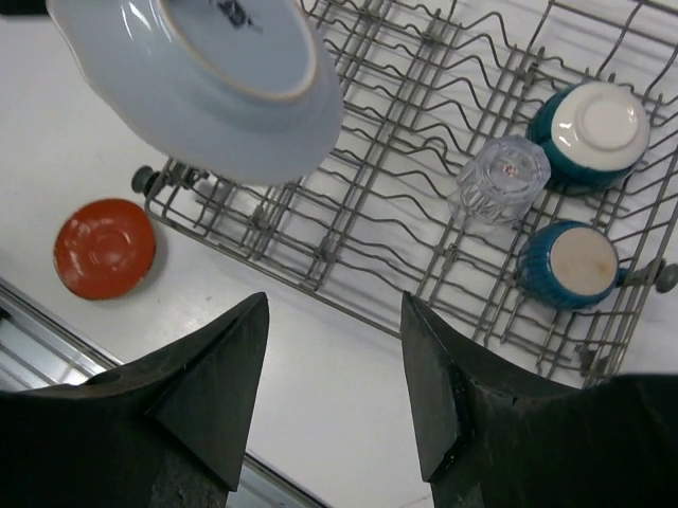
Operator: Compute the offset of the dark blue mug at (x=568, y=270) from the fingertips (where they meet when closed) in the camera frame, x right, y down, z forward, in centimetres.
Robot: [20.2, -0.2, 22.0]
